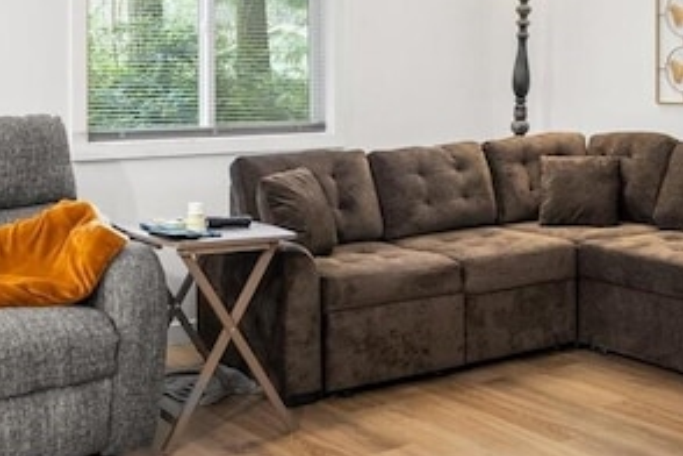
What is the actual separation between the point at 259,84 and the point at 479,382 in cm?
177

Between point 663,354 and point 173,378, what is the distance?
6.37ft

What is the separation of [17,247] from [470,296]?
5.85 ft

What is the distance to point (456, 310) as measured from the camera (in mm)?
4410

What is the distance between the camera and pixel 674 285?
4.28 meters

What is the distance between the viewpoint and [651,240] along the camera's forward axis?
4645 millimetres

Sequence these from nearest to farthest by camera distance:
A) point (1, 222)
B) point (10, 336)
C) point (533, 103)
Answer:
point (10, 336)
point (1, 222)
point (533, 103)

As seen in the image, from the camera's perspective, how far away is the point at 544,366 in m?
4.57

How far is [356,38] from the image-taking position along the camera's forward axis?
17.3 ft

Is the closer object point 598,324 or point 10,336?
point 10,336

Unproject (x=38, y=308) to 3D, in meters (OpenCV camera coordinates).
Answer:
(-0.91, 0.24, 3.39)

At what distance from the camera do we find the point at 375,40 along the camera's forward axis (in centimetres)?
536

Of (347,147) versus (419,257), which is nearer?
(419,257)

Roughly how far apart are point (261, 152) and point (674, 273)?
1930 millimetres

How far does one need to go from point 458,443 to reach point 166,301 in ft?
3.46

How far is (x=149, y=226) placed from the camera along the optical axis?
3839 mm

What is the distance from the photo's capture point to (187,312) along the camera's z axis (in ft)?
16.3

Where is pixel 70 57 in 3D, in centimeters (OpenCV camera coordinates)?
(-110, -70, 454)

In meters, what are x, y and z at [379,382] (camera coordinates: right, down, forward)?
(0.15, 0.59, 4.26)

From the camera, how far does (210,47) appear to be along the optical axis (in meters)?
4.96

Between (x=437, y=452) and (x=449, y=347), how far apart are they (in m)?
0.89

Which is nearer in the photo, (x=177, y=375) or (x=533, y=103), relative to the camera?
(x=177, y=375)

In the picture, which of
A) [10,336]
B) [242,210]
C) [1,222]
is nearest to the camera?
[10,336]
